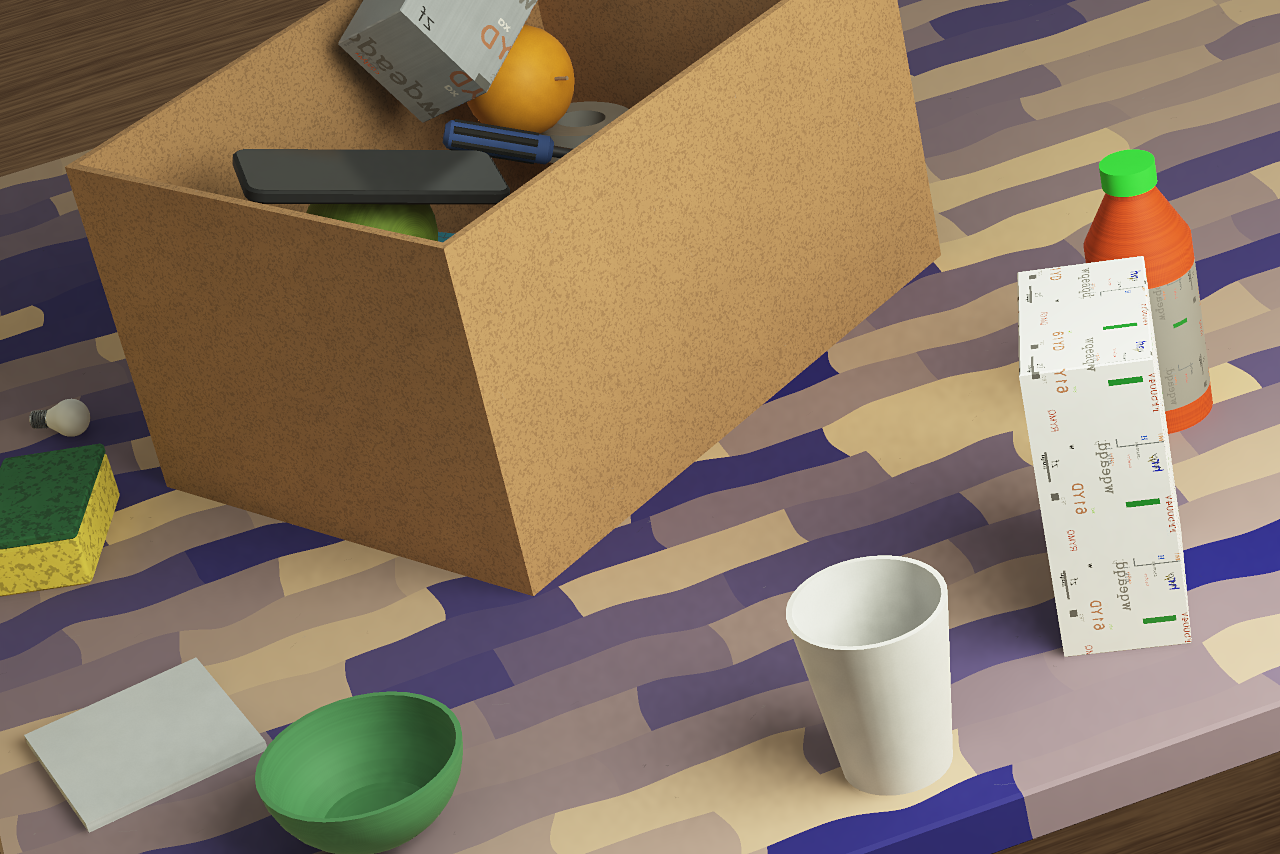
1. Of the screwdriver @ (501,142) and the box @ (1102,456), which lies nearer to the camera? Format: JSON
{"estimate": "box"}
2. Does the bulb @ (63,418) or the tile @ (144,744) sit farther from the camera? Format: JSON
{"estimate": "bulb"}
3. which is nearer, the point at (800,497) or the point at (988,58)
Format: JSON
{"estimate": "point at (800,497)"}
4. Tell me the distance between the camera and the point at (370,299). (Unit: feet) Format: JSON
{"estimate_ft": 5.8}
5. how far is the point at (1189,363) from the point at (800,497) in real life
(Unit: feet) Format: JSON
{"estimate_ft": 0.7}
